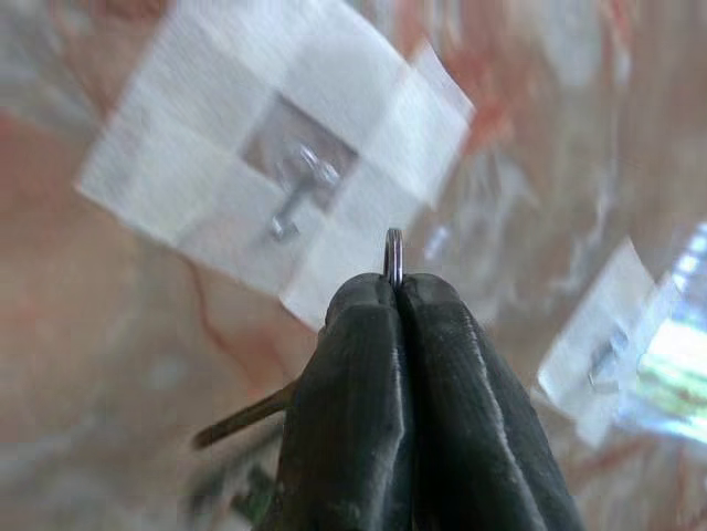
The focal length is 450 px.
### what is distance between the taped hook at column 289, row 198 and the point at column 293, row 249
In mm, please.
roughly 19 millimetres

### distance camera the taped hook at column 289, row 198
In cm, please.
roughly 15 centimetres

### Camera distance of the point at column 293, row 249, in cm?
roughly 16 centimetres

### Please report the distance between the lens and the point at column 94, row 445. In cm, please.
roughly 15 centimetres

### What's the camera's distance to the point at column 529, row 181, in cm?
roughly 20 centimetres

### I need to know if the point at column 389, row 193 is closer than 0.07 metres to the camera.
no

